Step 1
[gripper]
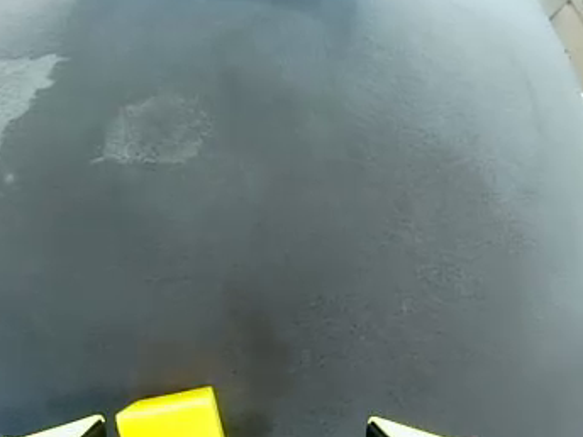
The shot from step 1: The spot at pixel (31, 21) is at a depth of 166 mm.
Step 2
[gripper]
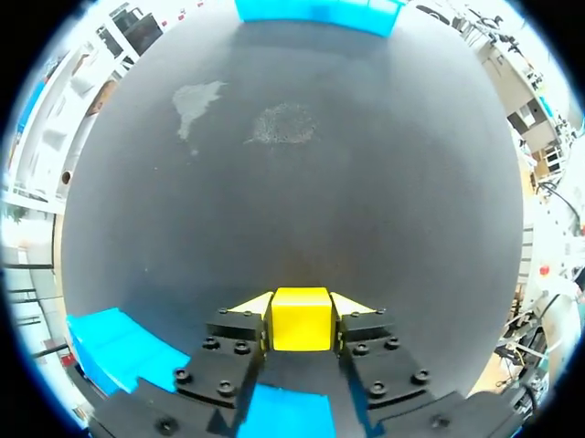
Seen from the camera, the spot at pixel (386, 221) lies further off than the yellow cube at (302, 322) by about 42 mm.
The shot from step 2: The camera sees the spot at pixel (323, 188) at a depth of 126 mm.
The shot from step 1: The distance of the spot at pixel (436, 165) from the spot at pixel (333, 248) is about 78 mm.
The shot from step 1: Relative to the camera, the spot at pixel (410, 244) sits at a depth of 156 mm.
